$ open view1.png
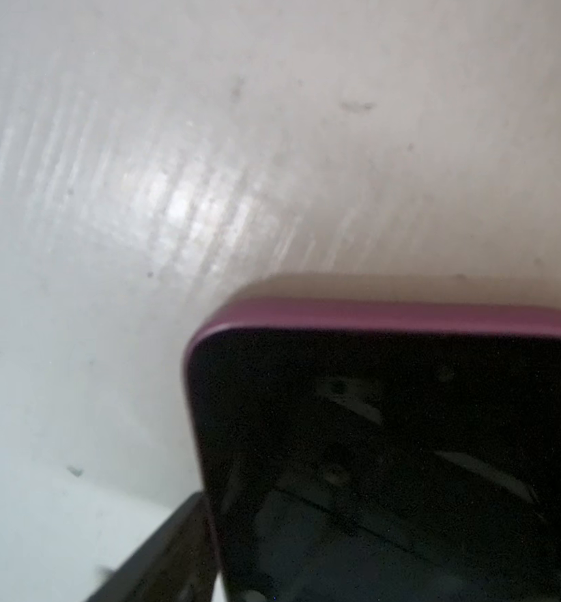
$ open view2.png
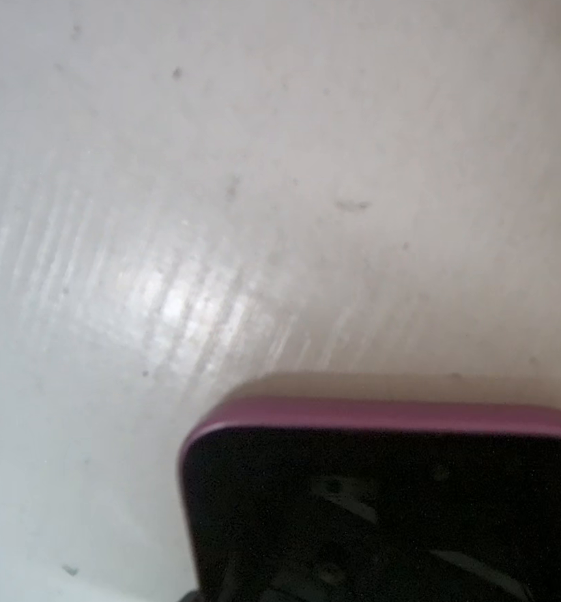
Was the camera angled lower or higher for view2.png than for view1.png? higher
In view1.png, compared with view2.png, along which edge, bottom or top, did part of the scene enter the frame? bottom
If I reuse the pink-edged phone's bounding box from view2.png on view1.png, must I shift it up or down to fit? up
